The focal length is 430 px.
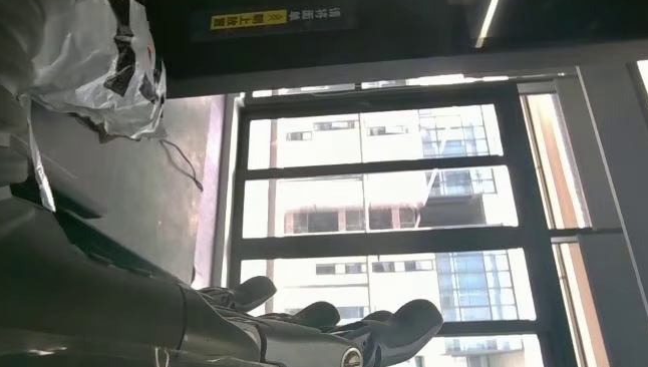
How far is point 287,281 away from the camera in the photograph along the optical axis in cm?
295.1

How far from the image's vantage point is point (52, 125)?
399mm

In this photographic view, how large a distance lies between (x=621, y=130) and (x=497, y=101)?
81.2 cm

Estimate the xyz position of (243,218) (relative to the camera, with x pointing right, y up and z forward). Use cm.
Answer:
(-59.2, -25.7, 315.8)

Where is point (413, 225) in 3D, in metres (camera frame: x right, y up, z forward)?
(0.612, -0.287, 2.942)

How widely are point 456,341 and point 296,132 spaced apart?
186.3 centimetres

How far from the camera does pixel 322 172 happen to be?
319.3cm

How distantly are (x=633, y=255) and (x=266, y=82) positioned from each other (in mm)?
2710

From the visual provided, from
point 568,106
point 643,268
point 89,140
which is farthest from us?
point 568,106

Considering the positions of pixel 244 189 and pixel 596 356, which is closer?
pixel 596 356

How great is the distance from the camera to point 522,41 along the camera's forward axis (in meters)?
0.481

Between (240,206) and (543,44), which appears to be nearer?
(543,44)

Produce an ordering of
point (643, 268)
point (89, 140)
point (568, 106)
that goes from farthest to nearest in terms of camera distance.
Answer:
1. point (568, 106)
2. point (643, 268)
3. point (89, 140)

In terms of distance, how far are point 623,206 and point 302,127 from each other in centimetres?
218.9

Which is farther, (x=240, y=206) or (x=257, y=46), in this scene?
(x=240, y=206)

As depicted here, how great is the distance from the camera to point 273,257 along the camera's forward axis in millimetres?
2993

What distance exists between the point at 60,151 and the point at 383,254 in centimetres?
261.9

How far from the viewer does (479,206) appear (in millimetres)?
2920

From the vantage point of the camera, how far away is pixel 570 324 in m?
2.572

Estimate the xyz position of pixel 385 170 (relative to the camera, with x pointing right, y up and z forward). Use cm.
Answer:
(44.3, 8.7, 312.1)

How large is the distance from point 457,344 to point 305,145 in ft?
5.719

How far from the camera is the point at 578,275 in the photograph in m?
2.688

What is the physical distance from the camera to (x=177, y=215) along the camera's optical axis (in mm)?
724
